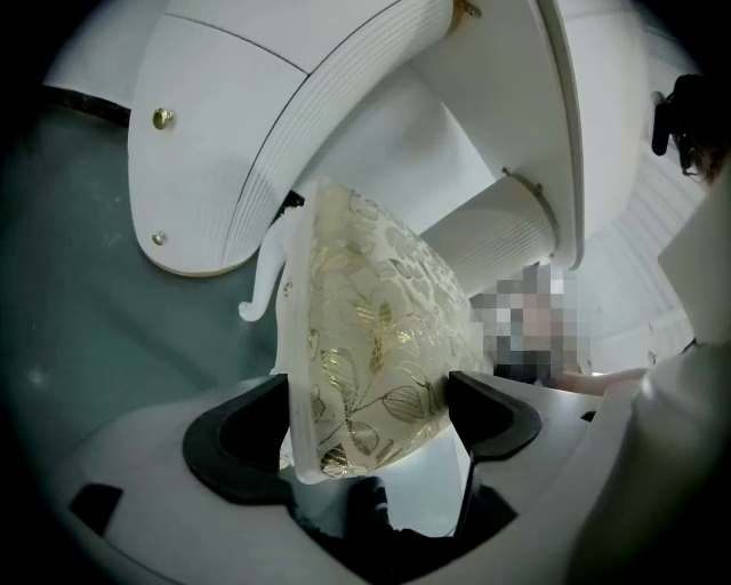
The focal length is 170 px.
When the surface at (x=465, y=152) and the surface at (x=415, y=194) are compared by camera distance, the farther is the surface at (x=415, y=194).
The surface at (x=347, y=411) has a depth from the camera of 71 mm.
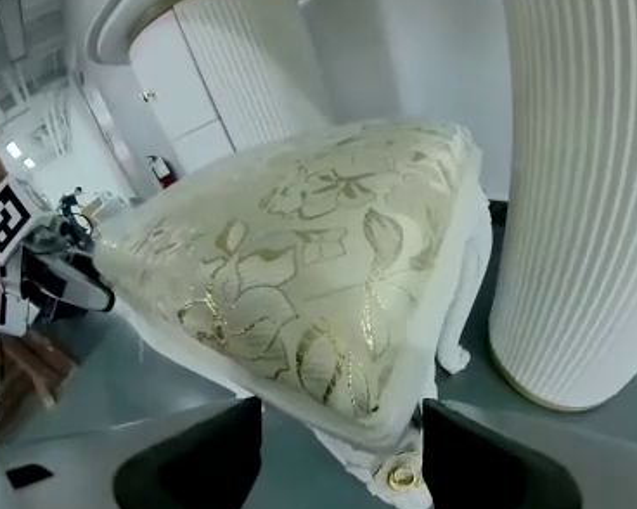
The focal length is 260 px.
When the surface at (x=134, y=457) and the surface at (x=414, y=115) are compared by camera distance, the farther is the surface at (x=414, y=115).
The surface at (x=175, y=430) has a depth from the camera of 55 mm.
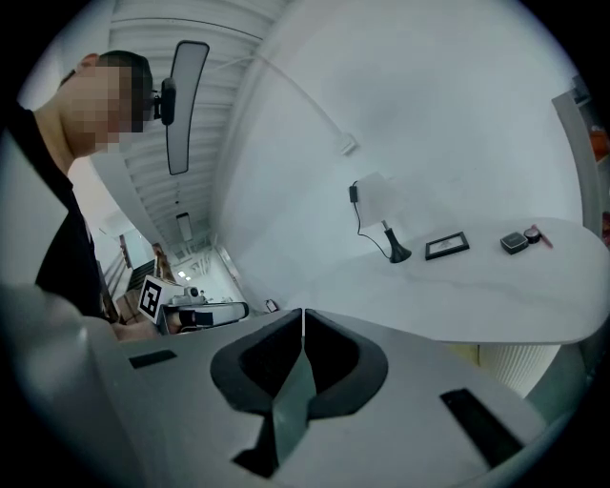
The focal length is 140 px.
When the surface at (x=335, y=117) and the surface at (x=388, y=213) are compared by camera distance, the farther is the surface at (x=335, y=117).
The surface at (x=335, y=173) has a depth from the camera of 756 mm.
